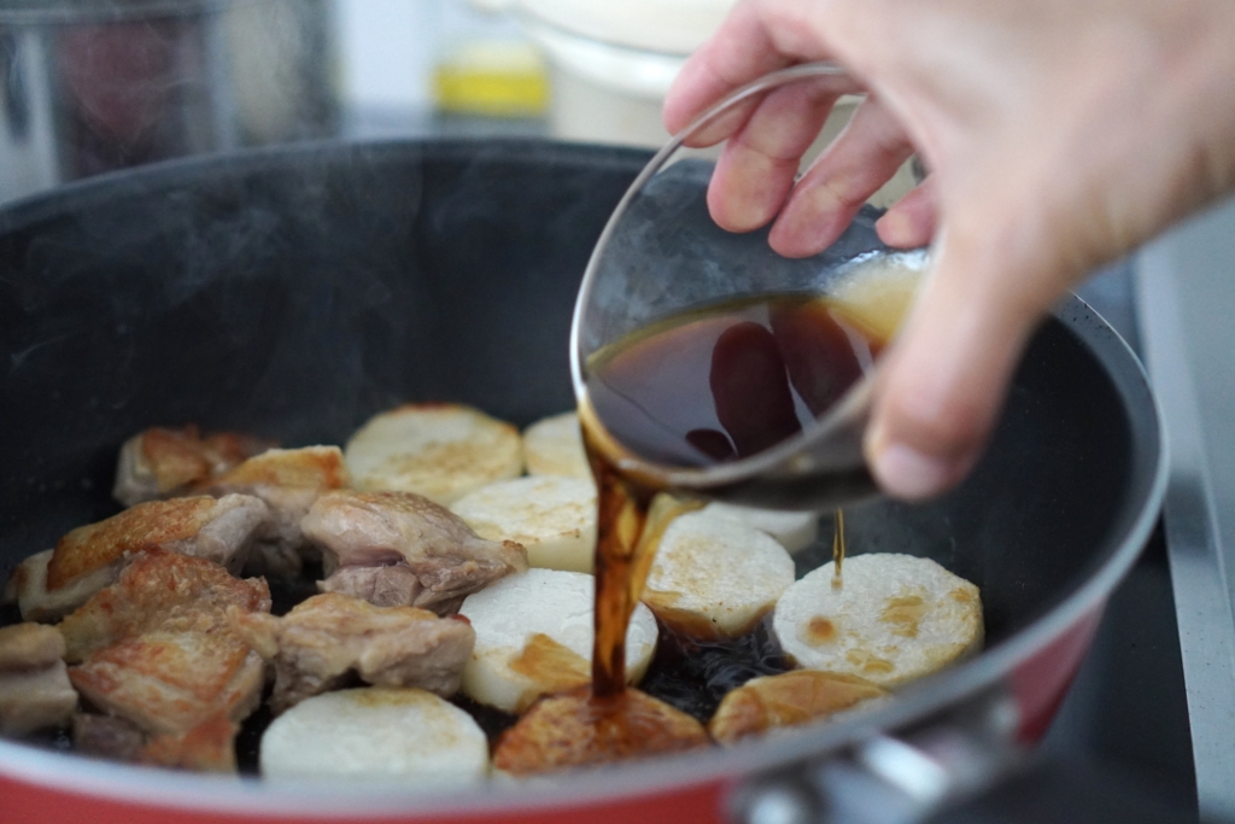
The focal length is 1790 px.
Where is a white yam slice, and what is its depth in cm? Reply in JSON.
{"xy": [375, 738], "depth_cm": 36.9}
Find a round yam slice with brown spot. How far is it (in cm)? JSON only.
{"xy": [881, 618], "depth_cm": 41.0}
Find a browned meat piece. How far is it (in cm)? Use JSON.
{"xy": [356, 648], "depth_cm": 38.0}
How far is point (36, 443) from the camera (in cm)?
44.4
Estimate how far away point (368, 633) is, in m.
0.382
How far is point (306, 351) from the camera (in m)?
0.501
